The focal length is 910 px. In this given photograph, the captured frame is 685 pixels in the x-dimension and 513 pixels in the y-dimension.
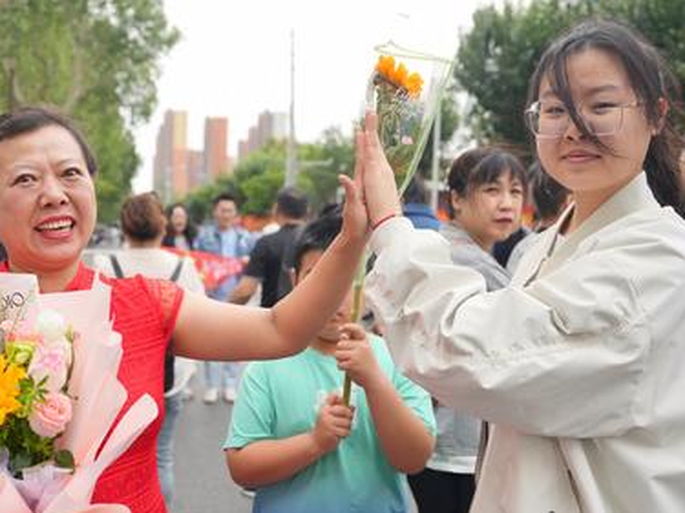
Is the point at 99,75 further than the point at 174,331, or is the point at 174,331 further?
the point at 99,75

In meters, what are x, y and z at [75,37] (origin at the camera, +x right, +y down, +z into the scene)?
(-10.03, -8.23, 34.03)

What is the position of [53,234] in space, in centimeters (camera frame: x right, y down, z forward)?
(-64, -5, 198)

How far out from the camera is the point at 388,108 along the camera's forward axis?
79.5 inches

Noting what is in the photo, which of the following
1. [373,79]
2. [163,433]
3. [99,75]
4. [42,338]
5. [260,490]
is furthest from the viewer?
[99,75]

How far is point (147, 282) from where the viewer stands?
215 centimetres

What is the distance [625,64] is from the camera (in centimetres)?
186

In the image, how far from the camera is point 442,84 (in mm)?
2075

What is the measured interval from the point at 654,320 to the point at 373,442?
1142 millimetres

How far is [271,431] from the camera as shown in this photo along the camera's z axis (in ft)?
8.43

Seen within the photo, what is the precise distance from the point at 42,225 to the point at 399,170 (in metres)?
0.82

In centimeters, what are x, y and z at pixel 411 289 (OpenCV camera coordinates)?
(13, 6, 178)

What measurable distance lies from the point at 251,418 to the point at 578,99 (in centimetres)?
127

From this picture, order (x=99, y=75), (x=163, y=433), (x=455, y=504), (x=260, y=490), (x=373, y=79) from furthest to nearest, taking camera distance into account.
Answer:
(x=99, y=75) > (x=163, y=433) > (x=455, y=504) > (x=260, y=490) > (x=373, y=79)

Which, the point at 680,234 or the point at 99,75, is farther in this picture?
the point at 99,75

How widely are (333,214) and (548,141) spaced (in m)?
1.17

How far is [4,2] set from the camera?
20648mm

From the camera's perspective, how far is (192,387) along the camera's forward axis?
1029cm

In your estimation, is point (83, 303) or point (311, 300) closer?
point (83, 303)

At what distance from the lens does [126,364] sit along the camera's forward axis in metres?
1.96

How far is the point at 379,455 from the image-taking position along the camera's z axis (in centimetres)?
263

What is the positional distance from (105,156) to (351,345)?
49.8m

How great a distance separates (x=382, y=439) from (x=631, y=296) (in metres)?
0.99
